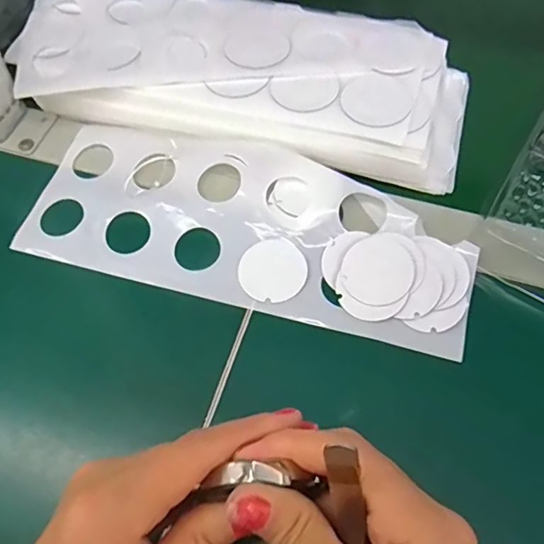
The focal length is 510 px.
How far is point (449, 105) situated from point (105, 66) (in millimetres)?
240

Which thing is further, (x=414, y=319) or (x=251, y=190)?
(x=251, y=190)

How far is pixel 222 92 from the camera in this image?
33.4cm

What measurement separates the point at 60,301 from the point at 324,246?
0.821 ft

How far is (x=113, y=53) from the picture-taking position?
0.35 m

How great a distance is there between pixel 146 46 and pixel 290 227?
0.541ft

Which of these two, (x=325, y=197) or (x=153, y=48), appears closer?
(x=325, y=197)

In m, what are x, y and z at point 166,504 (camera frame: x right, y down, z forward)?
(-0.035, 0.078, 0.172)

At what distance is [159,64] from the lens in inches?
13.48

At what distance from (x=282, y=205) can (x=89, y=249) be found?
0.405ft

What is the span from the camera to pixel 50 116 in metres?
0.37

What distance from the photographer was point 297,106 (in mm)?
323

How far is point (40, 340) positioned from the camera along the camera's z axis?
431 mm

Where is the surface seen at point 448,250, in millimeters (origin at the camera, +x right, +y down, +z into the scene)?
(102, -12, 295)

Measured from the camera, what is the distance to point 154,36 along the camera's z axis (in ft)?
1.16

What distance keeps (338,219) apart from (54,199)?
0.613 ft

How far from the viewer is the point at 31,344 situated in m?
0.43

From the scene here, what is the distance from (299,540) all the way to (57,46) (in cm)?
34.5

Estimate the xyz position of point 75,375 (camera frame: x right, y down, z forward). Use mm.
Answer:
(-174, 91, 451)

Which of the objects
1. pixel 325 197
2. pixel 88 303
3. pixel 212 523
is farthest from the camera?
pixel 88 303

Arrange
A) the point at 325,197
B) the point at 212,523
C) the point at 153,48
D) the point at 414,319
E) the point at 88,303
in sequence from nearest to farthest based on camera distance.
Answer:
the point at 212,523 < the point at 414,319 < the point at 325,197 < the point at 153,48 < the point at 88,303

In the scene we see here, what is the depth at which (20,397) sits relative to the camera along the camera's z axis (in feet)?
1.40
